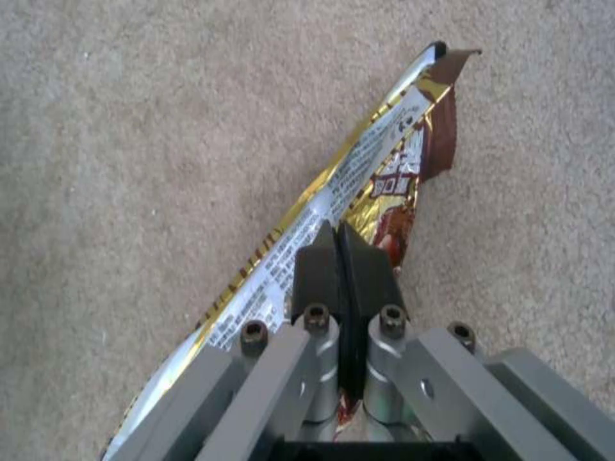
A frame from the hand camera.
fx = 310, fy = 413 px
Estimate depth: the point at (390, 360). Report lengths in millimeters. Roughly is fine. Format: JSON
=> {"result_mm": 89}
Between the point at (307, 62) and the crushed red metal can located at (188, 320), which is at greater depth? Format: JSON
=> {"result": null}
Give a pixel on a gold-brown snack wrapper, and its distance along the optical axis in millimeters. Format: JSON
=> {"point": [384, 161], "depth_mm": 136}
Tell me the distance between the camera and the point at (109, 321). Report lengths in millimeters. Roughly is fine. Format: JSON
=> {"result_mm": 167}
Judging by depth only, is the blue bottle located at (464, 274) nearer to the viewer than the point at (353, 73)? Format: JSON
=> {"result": null}
